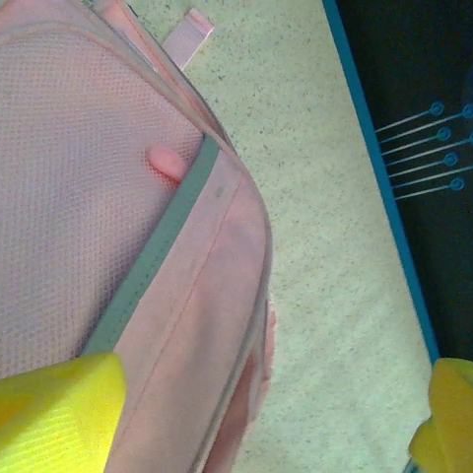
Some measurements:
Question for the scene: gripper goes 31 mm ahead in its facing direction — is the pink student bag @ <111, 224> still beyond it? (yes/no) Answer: yes
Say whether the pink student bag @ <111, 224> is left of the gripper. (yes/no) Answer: yes
